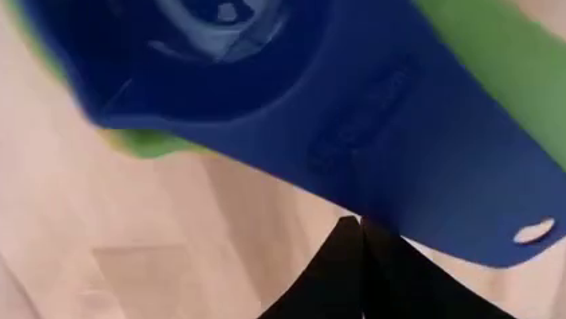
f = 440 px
In camera coordinates, the dark blue cup near (231, 35) has a depth of 77 millimeters.
From the viewpoint of this photo, the point at (180, 284) is 210 millimeters away.
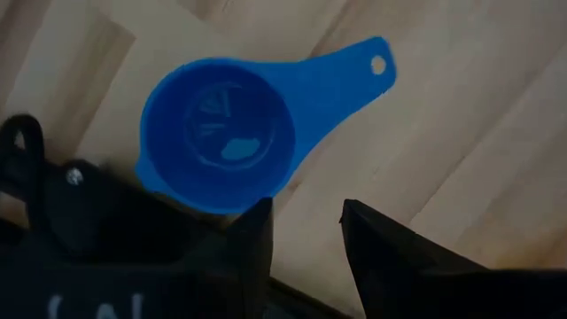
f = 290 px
In camera coordinates, the blue measuring cup near (222, 133) has a depth of 191 millimeters.
From the viewpoint of this photo, the point at (72, 77) is 173 millimeters away.
